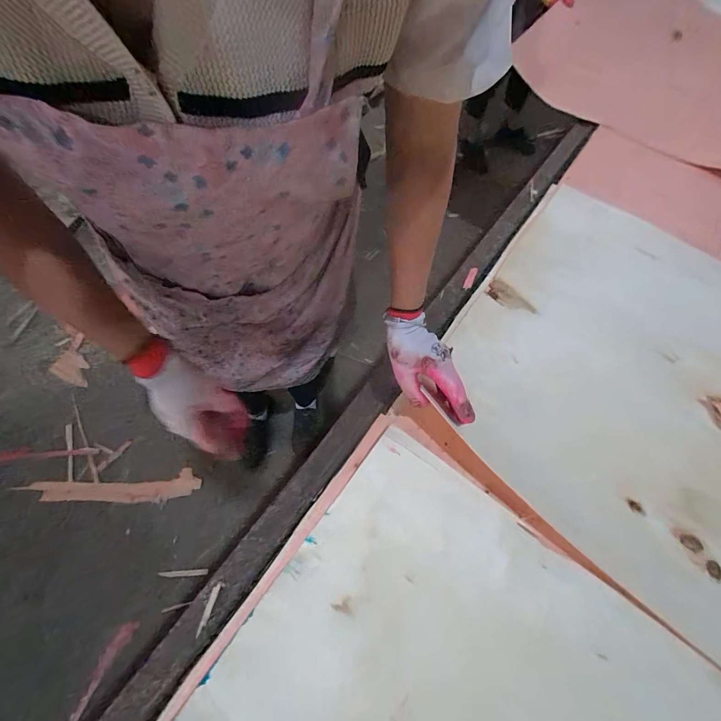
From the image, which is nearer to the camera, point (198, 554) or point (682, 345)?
point (682, 345)

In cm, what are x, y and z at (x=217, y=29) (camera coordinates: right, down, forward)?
(-7.2, -16.6, 17.6)

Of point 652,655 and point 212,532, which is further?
point 212,532

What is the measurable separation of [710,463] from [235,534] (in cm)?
125.8

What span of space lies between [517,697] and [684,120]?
2.085 meters

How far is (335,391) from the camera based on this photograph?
1364 millimetres

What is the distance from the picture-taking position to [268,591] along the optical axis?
1.638ft

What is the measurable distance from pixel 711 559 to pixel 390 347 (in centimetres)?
61.5

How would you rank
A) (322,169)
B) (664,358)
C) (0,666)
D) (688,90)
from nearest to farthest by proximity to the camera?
1. (322,169)
2. (664,358)
3. (0,666)
4. (688,90)

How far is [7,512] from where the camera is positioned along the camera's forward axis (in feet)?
3.873

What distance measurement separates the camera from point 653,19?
5.091 feet

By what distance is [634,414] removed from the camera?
68.9cm

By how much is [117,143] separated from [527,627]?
68.0 centimetres

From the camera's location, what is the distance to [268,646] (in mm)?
469

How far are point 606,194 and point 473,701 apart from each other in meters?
1.406

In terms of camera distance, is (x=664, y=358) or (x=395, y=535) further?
(x=664, y=358)

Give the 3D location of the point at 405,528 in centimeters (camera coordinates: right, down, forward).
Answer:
(6.9, 25.7, 53.4)

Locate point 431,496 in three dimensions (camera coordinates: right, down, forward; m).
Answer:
(0.112, 0.214, 0.553)

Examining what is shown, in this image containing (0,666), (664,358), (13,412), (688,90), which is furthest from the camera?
(688,90)

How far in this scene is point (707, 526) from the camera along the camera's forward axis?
588mm

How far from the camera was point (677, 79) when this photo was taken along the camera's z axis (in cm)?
152.3

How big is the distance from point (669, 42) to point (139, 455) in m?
2.804

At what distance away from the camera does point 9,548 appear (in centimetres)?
111.8
